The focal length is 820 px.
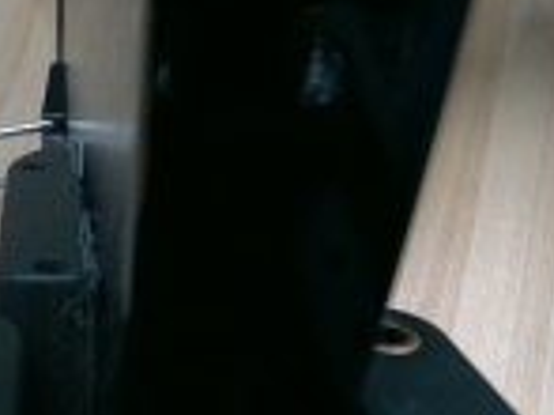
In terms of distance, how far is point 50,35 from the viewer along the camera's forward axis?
0.757 ft

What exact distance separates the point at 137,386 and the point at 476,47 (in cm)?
26.3

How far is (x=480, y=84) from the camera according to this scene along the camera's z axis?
0.295 metres

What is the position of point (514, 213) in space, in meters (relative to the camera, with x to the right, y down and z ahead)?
(0.068, 0.002, 0.272)

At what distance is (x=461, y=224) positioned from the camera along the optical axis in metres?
0.260

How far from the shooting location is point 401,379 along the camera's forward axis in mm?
78

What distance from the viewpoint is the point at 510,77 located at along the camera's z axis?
30.4 cm

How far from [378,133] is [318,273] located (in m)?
0.011

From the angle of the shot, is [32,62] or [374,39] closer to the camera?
[374,39]

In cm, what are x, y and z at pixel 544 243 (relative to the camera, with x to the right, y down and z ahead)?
(7.6, 1.1, 27.1)

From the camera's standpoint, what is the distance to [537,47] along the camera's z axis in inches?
12.47

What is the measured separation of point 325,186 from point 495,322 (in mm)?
202

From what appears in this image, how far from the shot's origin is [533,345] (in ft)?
0.817

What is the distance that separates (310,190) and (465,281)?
0.201m

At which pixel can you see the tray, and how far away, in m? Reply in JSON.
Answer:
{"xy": [250, 160], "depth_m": 0.054}

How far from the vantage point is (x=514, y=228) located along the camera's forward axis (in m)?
0.269
